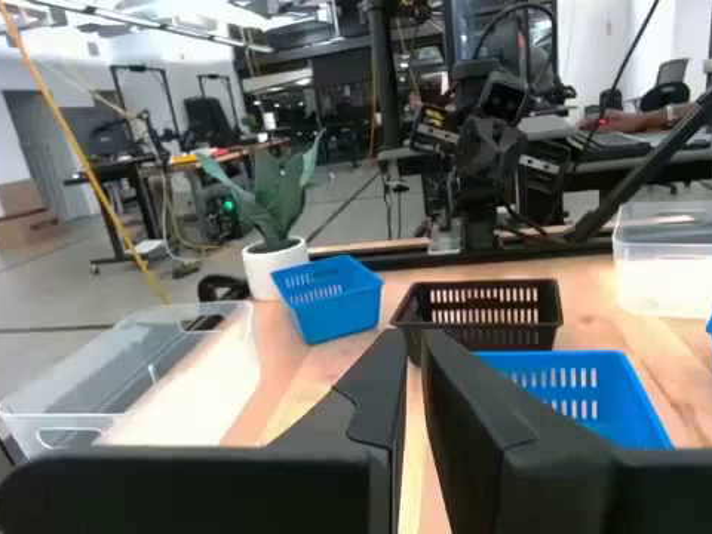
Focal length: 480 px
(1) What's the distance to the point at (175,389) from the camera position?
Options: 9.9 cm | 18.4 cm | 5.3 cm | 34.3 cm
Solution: 34.3 cm
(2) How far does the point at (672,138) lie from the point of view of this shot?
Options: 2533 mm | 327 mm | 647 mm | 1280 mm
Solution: 647 mm
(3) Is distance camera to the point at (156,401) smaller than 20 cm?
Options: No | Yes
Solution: No
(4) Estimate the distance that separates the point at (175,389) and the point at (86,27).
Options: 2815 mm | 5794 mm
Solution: 5794 mm
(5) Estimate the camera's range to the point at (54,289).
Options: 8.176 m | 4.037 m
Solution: 4.037 m
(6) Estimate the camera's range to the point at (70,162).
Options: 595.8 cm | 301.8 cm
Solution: 595.8 cm
